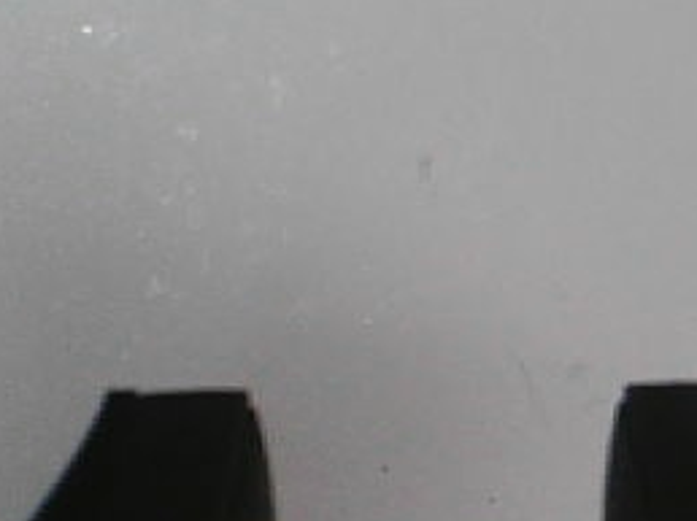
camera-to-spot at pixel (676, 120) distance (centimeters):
34
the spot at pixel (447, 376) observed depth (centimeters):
32
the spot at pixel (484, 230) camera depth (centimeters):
33
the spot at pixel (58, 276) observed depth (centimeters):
32
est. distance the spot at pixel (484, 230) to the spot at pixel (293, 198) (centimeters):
5
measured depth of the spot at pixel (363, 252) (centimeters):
32
